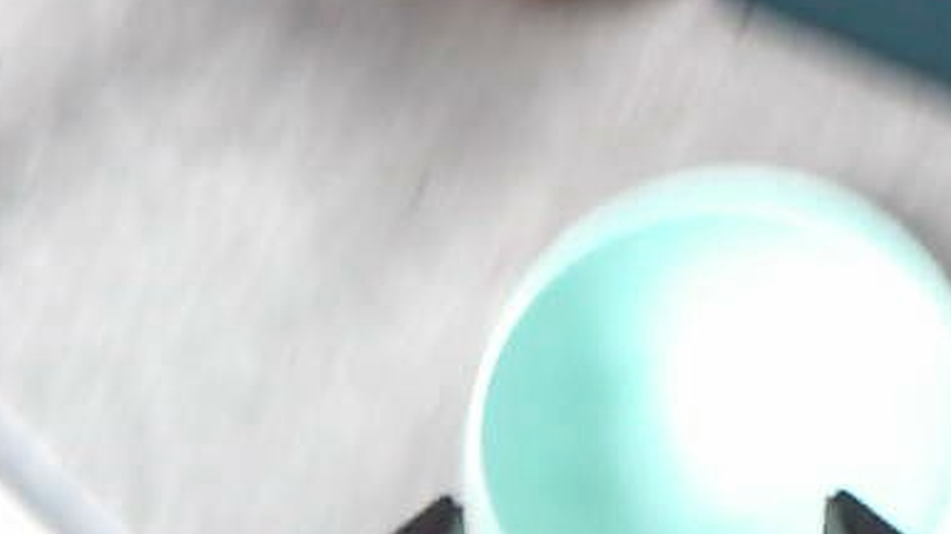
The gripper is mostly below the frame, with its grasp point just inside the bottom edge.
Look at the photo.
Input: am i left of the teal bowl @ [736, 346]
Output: Yes.
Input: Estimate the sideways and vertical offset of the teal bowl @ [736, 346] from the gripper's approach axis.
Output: 2.7 cm to the right, then 6.4 cm down.
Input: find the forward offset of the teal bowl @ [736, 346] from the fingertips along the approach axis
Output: Approx. 18.1 cm.
